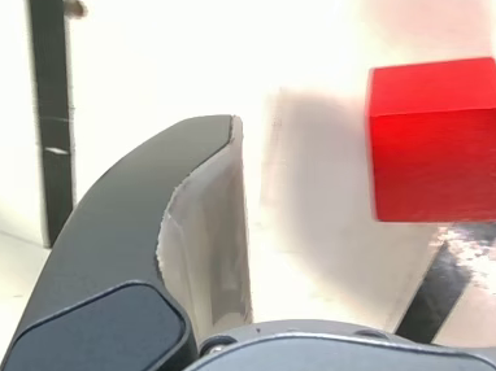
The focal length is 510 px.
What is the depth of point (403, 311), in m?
0.239
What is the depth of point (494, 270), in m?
0.214
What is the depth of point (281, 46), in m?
0.188
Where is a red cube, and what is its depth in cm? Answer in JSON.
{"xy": [440, 118], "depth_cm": 14.6}
